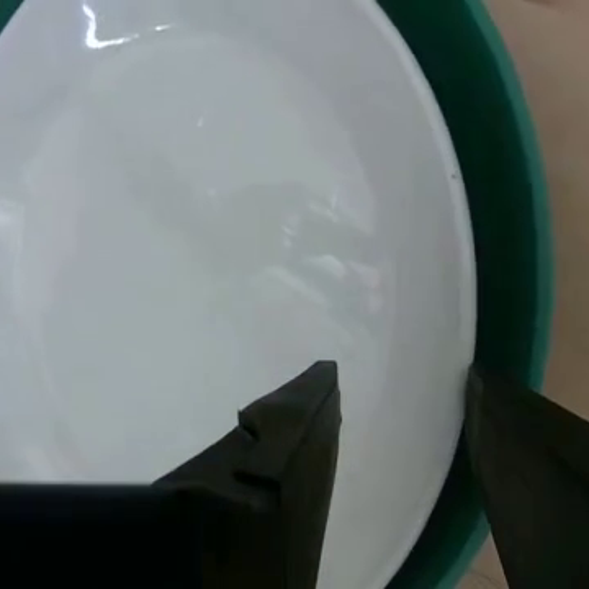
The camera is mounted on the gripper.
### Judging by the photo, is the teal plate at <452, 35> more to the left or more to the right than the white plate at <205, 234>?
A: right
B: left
A

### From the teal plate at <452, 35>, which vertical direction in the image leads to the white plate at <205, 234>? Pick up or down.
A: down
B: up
A

